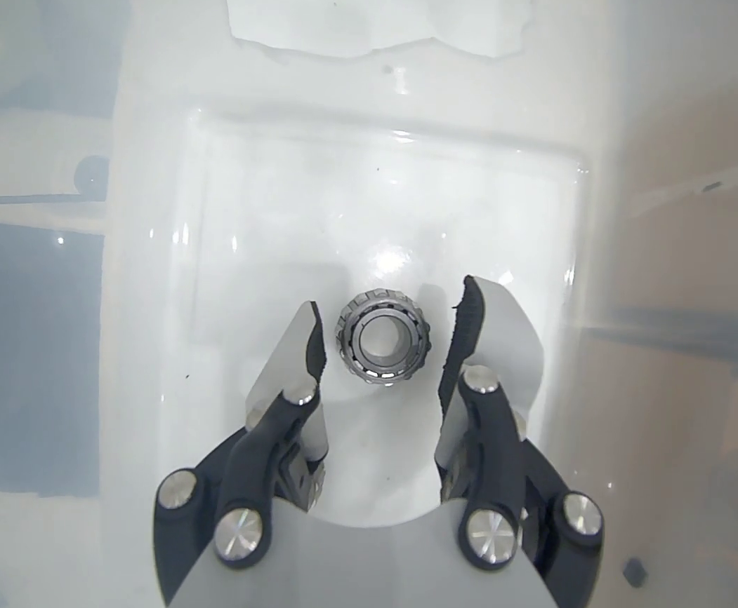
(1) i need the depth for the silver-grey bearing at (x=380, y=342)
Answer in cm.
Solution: Looks like 13.9 cm.
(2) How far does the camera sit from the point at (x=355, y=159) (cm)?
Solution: About 13.7 cm.
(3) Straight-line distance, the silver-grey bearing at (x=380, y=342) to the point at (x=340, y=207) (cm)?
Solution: I'd say 5.8 cm.
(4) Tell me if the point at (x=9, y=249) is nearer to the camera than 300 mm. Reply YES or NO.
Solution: YES.
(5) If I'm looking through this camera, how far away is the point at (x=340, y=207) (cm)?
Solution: 13.9 cm or so.
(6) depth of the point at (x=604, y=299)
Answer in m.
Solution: That's 0.129 m.
